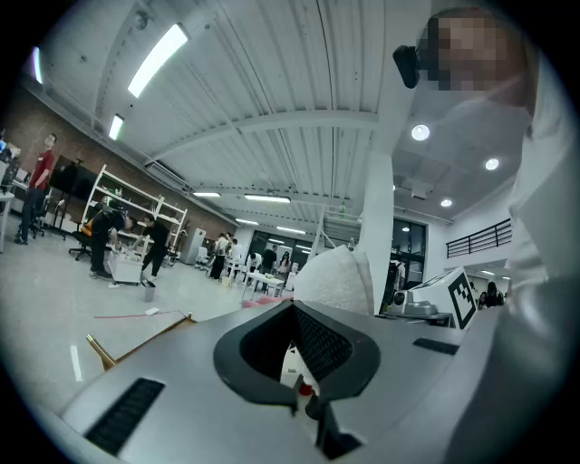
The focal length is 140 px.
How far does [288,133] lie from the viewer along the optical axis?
5.427 feet

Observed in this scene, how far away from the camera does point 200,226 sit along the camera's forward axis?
5034 mm

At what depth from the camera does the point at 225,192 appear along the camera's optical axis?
149.28 inches

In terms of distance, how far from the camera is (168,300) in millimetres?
1739

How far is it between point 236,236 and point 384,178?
496.1cm

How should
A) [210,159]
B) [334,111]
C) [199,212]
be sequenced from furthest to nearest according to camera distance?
[199,212] → [210,159] → [334,111]

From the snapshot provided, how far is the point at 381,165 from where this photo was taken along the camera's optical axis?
1.218 metres

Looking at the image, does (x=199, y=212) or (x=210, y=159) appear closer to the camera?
(x=210, y=159)

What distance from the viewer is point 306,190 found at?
3046mm

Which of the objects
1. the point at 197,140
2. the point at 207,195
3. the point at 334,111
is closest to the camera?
the point at 334,111

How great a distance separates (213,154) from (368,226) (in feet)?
9.892

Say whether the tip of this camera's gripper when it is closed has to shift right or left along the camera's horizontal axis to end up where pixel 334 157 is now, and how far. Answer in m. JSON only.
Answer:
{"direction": "right", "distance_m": 0.675}

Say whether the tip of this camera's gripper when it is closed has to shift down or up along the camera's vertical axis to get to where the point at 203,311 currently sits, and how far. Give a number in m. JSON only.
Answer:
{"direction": "down", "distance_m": 1.264}

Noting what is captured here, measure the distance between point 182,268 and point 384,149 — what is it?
5707mm

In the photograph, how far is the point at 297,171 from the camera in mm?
2464

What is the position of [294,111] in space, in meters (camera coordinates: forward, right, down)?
(1.273, 0.057, -1.429)

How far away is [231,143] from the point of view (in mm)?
2007

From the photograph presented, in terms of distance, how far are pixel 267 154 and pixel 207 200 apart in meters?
3.603

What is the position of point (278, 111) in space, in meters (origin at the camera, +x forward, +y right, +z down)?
(1.326, -0.138, -1.508)

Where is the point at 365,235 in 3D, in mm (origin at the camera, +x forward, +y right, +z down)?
(1123, 669, 2)

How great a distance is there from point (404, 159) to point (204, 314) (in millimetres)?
3900

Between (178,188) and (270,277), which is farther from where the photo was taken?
(178,188)

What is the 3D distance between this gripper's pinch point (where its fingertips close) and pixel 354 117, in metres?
1.698

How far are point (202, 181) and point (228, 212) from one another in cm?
151.3

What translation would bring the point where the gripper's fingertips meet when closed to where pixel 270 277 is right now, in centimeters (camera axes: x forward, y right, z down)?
(314.8, -48.6, 99.9)

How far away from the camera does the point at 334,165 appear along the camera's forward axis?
2.047 meters
